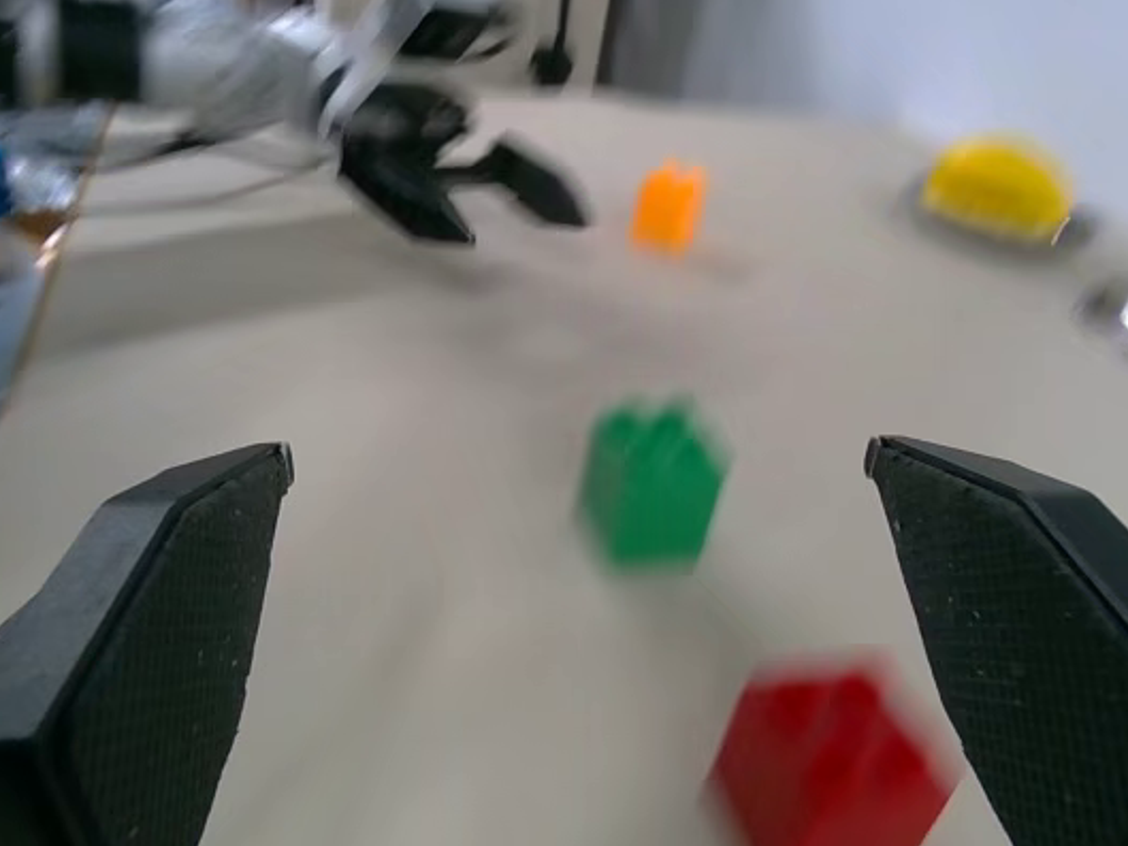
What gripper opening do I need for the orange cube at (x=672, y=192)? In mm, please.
38 millimetres
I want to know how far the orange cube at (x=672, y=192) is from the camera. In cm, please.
48.5 centimetres
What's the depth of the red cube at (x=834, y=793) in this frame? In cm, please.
15.5 centimetres
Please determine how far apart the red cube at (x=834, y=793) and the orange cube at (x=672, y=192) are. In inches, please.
15.0 inches
